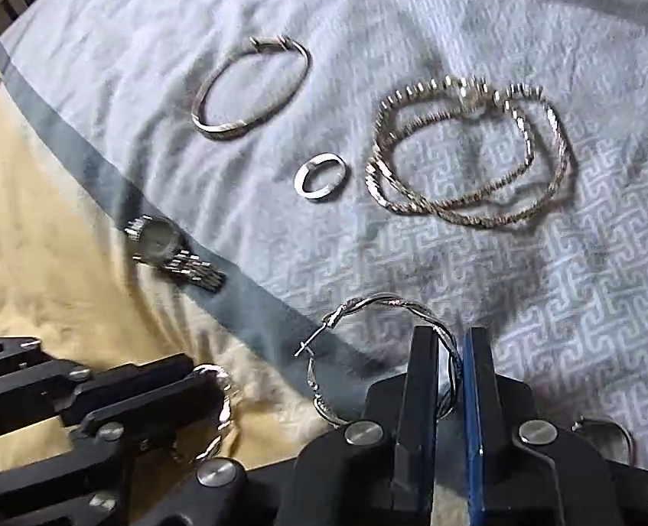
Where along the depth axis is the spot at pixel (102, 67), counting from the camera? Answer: around 13.1 inches
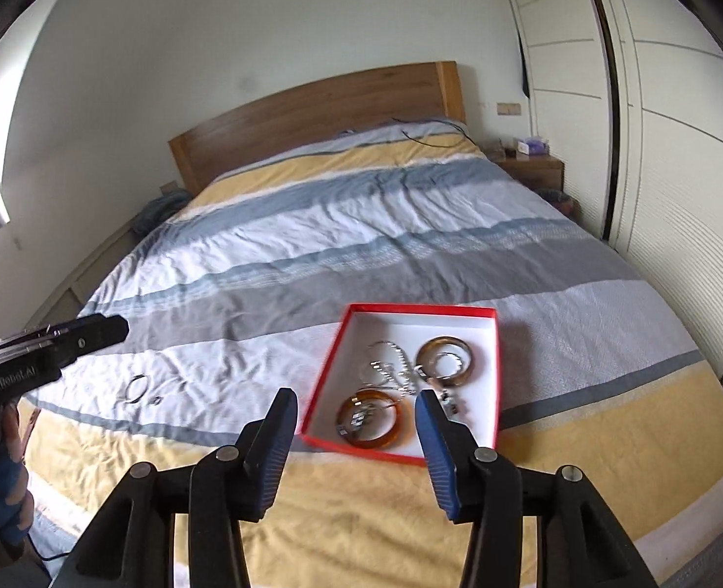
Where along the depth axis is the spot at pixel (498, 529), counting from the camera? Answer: around 1.8 inches
